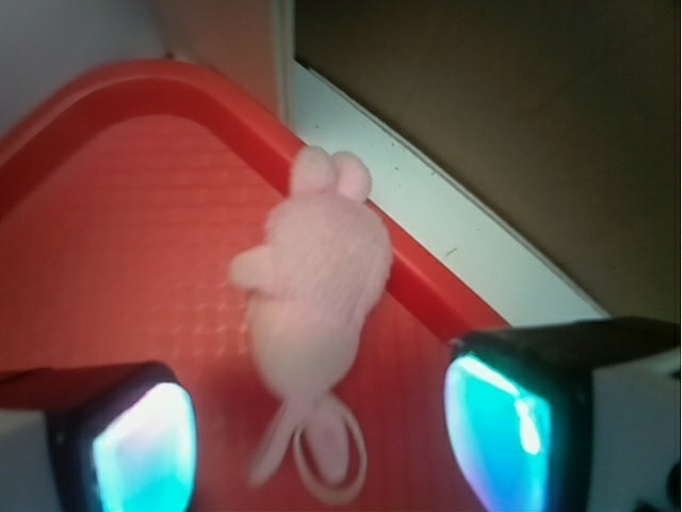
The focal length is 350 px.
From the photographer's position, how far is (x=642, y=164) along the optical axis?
0.092 meters

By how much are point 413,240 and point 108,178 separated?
124 millimetres

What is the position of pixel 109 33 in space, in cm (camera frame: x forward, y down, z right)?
(13.5, -9.4, -8.9)

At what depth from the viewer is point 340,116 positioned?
15.6 centimetres

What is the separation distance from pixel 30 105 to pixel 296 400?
15.7 cm

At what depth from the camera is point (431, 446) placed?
125 millimetres

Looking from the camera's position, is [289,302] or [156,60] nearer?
[289,302]

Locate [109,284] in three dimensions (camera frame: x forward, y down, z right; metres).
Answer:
(0.129, 0.009, -0.080)

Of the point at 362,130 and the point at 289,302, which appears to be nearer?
the point at 289,302

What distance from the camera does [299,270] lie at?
0.103 meters

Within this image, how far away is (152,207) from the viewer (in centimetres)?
13.7

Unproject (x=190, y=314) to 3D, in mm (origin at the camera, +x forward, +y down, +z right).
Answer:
(129, 19, -49)

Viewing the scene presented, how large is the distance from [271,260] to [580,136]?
0.329ft

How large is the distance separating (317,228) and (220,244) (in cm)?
4.9

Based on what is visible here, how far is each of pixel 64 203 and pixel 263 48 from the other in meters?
0.099

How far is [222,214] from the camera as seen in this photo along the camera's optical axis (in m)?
0.139

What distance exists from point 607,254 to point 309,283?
0.365 feet

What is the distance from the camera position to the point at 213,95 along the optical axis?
0.137 meters

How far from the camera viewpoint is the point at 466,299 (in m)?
0.124

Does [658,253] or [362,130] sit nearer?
[658,253]

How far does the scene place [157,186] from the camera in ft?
0.457
